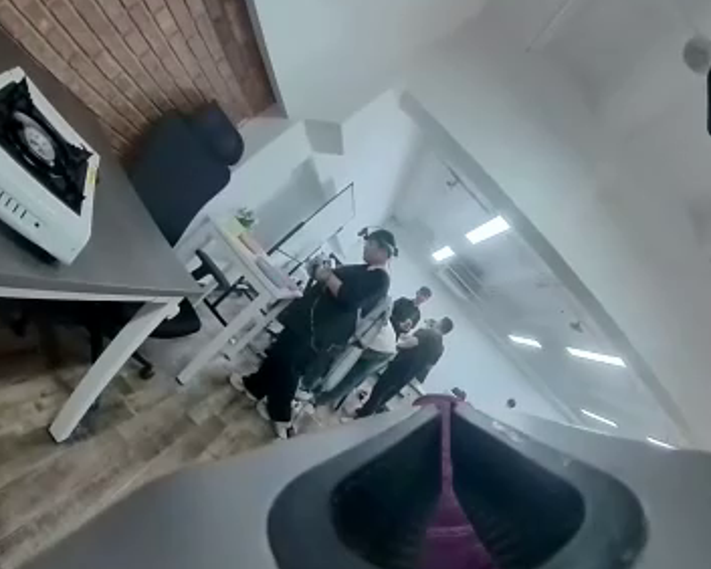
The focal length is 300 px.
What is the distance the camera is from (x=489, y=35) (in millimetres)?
1694

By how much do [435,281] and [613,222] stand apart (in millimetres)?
3418

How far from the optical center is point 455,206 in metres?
4.22

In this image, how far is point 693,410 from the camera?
164.5 cm

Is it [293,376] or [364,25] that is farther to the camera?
[293,376]

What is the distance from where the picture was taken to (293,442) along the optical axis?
86 mm

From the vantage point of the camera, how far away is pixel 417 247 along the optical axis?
5.09m

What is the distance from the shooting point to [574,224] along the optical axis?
1.67 m

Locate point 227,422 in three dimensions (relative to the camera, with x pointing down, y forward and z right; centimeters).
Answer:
(80.2, 176.1, -77.0)

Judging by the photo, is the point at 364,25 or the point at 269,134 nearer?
the point at 364,25

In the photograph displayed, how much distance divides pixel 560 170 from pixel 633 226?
2.603 ft

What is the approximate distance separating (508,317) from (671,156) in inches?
149.01

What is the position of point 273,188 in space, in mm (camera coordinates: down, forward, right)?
(-634, 2054, -568)

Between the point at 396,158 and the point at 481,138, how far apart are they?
2.04 m

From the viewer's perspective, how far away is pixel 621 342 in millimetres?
1771

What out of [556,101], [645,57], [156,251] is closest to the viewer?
[156,251]

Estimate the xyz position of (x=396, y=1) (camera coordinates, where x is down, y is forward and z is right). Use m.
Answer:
(-1.416, 1.172, 0.120)

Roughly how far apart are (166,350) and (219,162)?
1132 millimetres

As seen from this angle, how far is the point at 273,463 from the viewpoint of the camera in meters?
0.08

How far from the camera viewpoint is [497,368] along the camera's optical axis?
486.1cm

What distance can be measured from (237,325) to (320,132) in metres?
1.20

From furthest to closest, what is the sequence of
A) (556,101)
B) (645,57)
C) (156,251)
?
1. (556,101)
2. (645,57)
3. (156,251)

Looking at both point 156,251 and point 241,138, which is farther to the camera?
point 241,138
